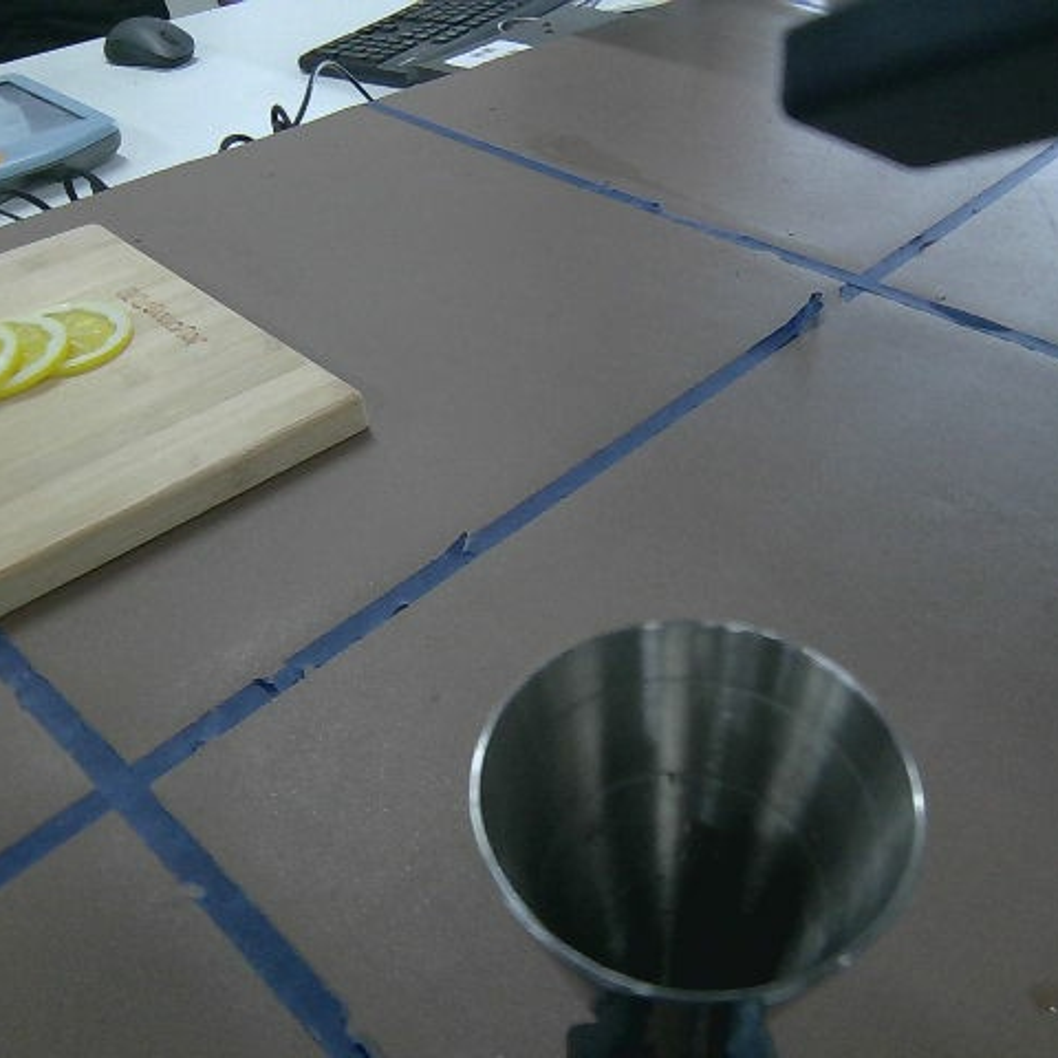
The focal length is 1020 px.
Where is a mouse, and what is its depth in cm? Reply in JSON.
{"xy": [150, 42], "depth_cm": 110.7}
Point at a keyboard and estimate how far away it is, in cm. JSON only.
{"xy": [402, 49], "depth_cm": 107.7}
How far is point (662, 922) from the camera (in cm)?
19.4
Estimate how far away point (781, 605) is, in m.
0.341
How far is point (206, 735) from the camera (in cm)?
30.4
